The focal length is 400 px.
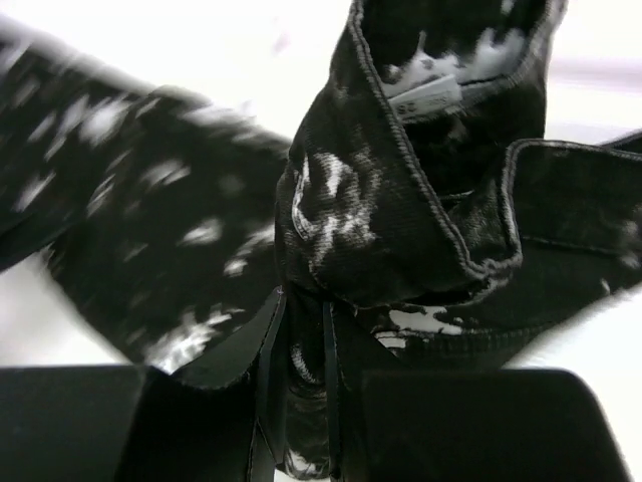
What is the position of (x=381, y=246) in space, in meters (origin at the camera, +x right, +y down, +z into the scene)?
(0.018, 0.001, 0.121)

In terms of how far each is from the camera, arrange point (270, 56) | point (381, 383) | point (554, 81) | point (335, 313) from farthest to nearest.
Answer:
1. point (270, 56)
2. point (554, 81)
3. point (335, 313)
4. point (381, 383)

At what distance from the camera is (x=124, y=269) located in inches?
11.94

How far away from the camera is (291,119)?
34.9 centimetres

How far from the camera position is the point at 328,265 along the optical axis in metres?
0.127

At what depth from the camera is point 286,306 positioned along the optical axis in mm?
124

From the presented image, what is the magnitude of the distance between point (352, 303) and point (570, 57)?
0.921 ft

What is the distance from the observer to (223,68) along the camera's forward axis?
396mm

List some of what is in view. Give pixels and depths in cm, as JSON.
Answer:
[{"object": "bunched trousers", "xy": [401, 201], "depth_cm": 11.6}]

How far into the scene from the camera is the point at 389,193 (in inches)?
4.62

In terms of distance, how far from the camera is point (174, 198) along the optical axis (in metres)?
0.330

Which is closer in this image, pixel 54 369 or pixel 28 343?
pixel 54 369

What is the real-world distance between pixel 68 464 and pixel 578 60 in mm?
363

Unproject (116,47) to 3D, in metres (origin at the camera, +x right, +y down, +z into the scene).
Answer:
(-0.241, -0.229, 0.459)

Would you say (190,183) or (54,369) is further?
(190,183)

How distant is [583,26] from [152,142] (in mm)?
365

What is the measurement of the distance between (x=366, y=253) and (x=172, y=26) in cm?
44.0

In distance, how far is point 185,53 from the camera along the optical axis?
42.0 cm
